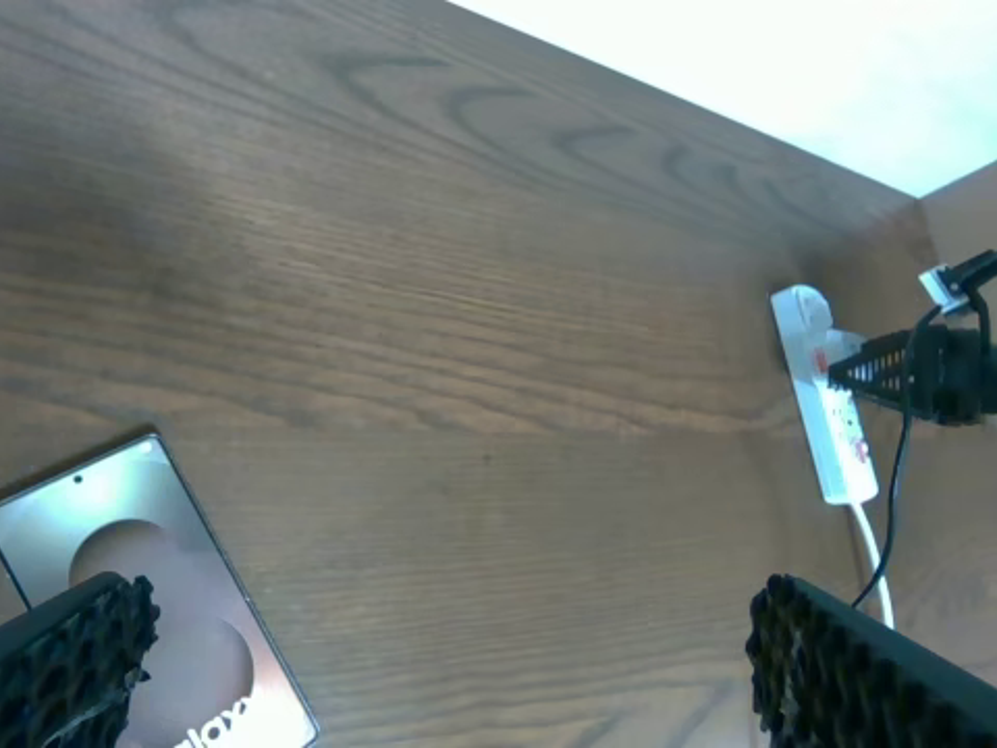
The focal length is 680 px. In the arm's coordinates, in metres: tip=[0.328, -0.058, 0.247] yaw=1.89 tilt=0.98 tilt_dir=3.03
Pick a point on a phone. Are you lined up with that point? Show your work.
Phone: at (104, 518)
Where the gripper would land if lowered straight down: (148, 639)
Gap right in the image ≈ -0.026 m
Gap up in the image ≈ 0.050 m
Image right, in the arm's axes = (cos(yaw), sin(yaw)) = (cos(1.89), sin(1.89)) = (-0.314, 0.949)
Image up, in the arm's axes = (-sin(yaw), cos(yaw)) = (-0.949, -0.314)
Move = gap right · image right + gap up · image up = -0.026 · (-0.314, 0.949) + 0.050 · (-0.949, -0.314) = (-0.039, -0.040) m
Target = tip + move = (0.328, -0.058) + (-0.039, -0.040) = (0.289, -0.098) m
Length of the move = √((-0.039)² + (-0.040)²) = 0.056 m
Lined up (within 0.02 m)? 0.056 ≥ 0.02, so no
